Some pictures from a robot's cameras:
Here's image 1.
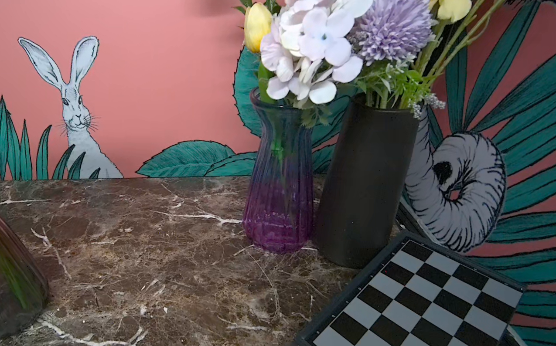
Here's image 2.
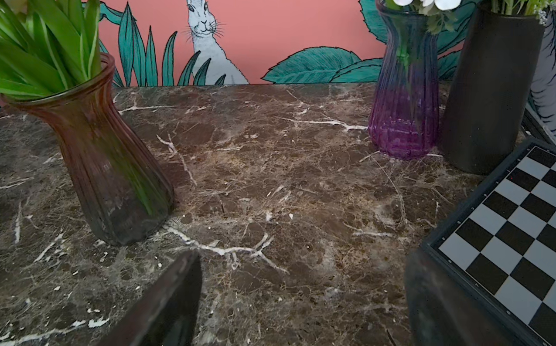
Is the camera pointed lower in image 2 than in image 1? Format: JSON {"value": "yes"}
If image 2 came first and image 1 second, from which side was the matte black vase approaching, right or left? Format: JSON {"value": "right"}
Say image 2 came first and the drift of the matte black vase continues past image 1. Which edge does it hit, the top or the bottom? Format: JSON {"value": "the bottom"}
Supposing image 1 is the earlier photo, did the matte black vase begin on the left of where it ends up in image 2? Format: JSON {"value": "yes"}
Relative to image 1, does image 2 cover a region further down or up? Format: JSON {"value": "down"}
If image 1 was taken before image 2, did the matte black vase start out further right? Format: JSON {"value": "no"}
